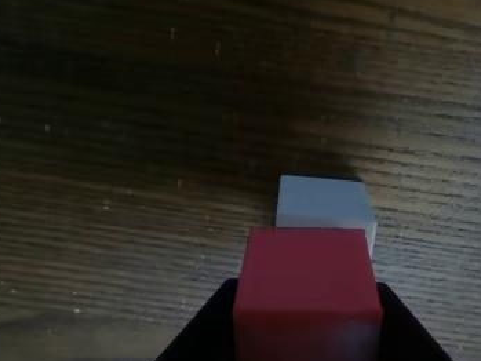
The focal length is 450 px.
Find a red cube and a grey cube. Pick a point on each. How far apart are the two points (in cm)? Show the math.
Red cube: at (306, 294), depth ~ 8.4 cm
Grey cube: at (321, 201), depth ~ 12.4 cm
Gap across the image ~ 1.3 cm
Depth gap = 12.4 - 8.4 = 4.0 cm
Total distance = sqrt(gap across the image**2 + depth gap**2) = sqrt(1.3**2 + 4.0**2) = 4.2 cm
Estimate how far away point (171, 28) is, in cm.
12.4
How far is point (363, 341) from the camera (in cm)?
8.2
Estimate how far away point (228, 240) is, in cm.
14.4
